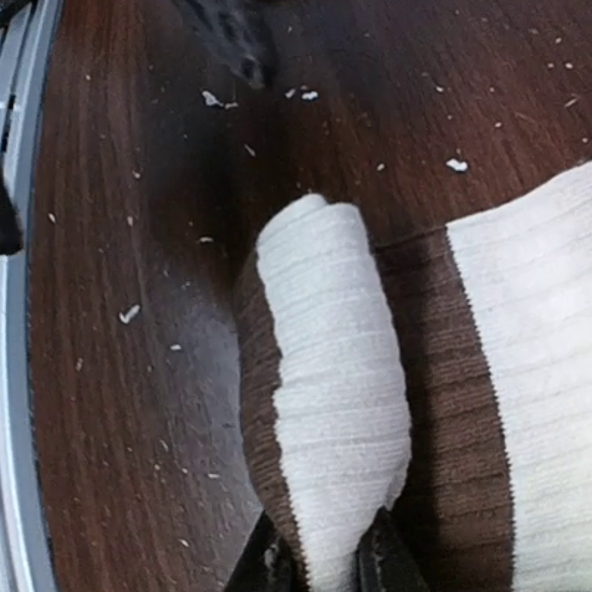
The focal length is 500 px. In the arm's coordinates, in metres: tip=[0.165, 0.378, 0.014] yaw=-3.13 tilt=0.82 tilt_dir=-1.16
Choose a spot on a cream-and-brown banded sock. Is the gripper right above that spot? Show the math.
Cream-and-brown banded sock: pixel (588, 329)
Where the gripper would land: (339, 522)
Offset right in the picture: about 0.055 m
Offset up in the picture: about 0.036 m
Picture right, in the arm's axes = (cos(yaw), sin(yaw)) = (cos(-3.13), sin(-3.13)) = (-1.000, -0.012)
Picture up, in the arm's axes = (-sin(yaw), cos(yaw)) = (0.012, -1.000)
Move = offset right * picture right + offset up * picture up = 0.055 * (-1.000, -0.012) + 0.036 * (0.012, -1.000) = (-0.055, -0.037) m
New position = tip + move = (0.165, 0.378) + (-0.055, -0.037) = (0.110, 0.341) m
Distance to move = sqrt((-0.055)^2 + (-0.037)^2) = 0.066 m
Lined up (within 0.02 m)? 0.066 >= 0.02, so no
